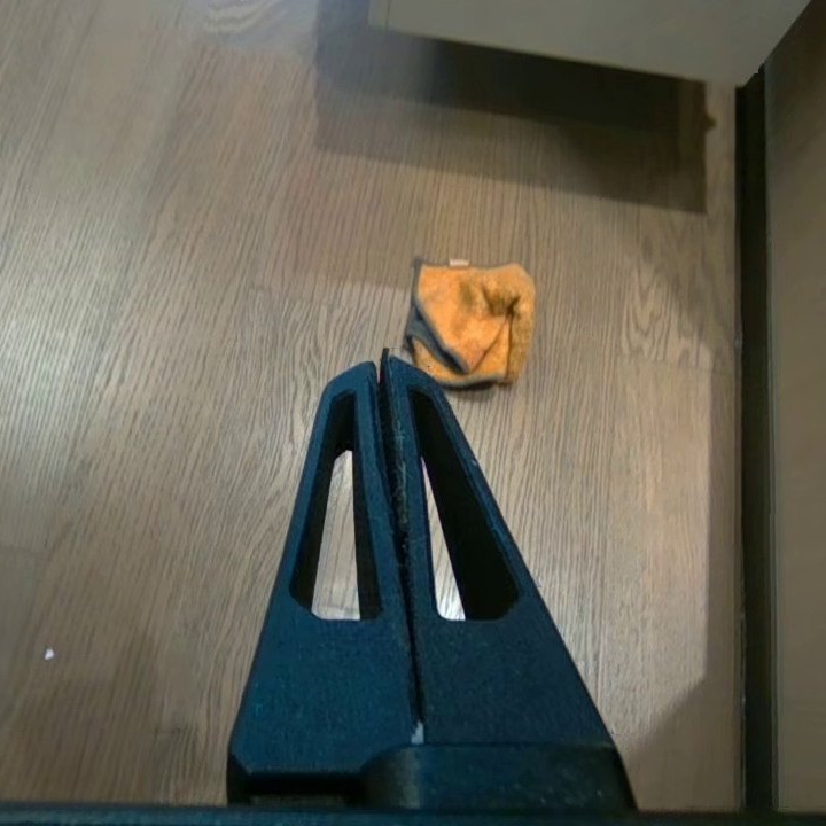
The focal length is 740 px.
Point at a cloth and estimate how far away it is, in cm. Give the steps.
Position in the image: (473, 311)
Edges: (408, 324), (534, 324)
Size in the image = 534 - 408 = 126 px
Physical size ~ 12.3 cm
Distance = focal length * physical size / size in the image = 740 * 12.3 / 126 = 72.2 cm
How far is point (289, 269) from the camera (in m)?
0.767
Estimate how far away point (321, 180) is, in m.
0.807
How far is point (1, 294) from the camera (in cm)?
75.1
